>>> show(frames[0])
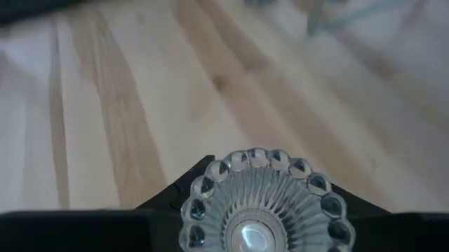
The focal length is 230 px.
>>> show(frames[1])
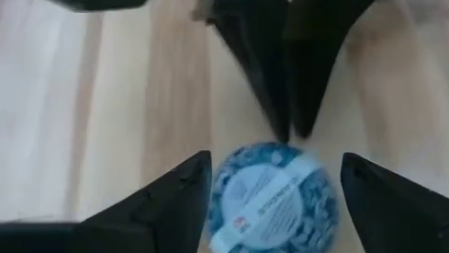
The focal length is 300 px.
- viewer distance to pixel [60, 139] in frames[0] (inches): 10
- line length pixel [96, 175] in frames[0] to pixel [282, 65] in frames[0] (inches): 10
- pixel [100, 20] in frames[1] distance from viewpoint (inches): 10
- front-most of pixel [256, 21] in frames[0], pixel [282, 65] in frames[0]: pixel [282, 65] in frames[0]
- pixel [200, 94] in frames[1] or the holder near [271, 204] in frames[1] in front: holder near [271, 204] in frames[1]
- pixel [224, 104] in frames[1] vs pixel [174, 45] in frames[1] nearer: pixel [224, 104] in frames[1]
